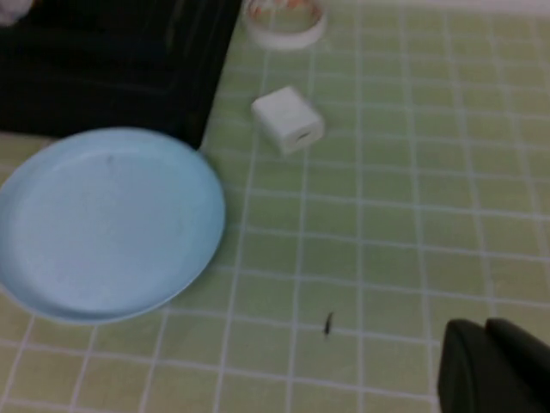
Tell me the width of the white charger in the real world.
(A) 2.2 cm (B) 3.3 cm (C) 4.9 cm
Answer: (C)
